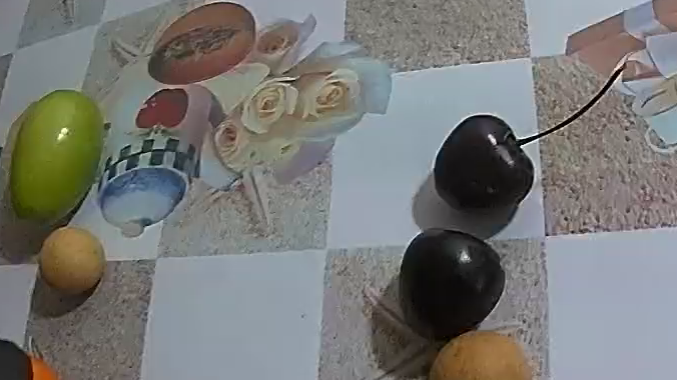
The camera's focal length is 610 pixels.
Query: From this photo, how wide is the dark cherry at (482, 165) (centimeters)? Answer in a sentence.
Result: The real width of the dark cherry at (482, 165) is roughly 2.6 cm.
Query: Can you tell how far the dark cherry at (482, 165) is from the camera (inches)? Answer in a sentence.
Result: Relative to the camera, the dark cherry at (482, 165) sits at a depth of 6.3 in.
